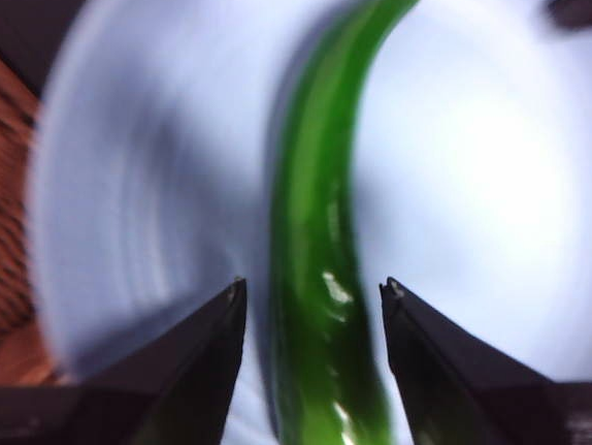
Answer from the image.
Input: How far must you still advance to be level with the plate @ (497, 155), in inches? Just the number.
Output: 2.9
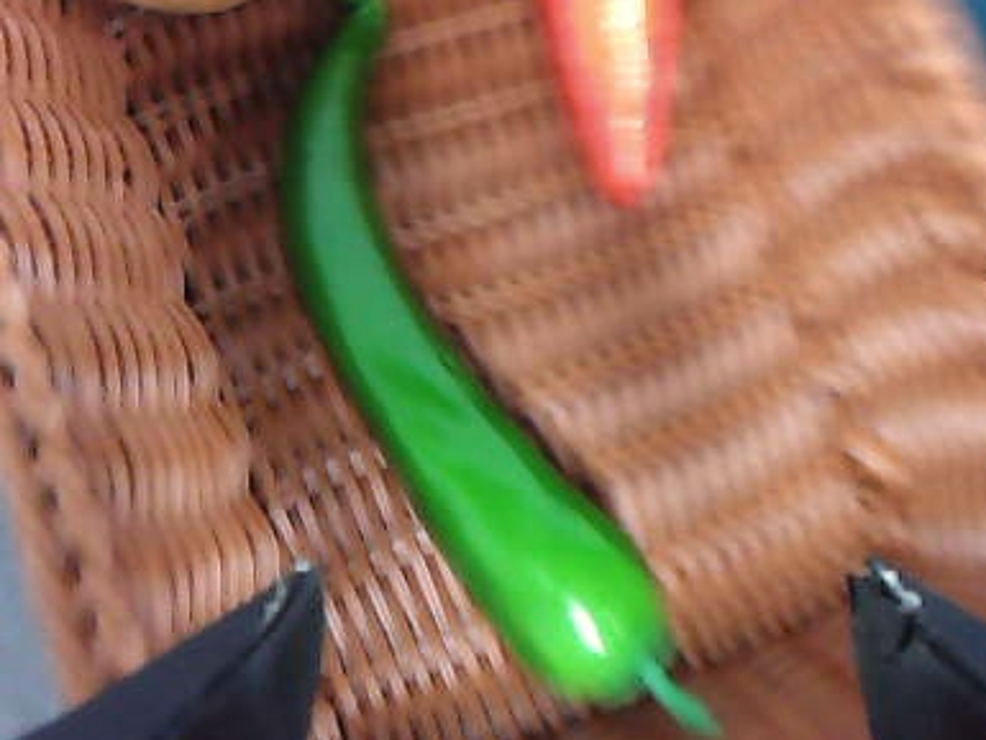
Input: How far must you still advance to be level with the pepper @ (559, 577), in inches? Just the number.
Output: 3.1
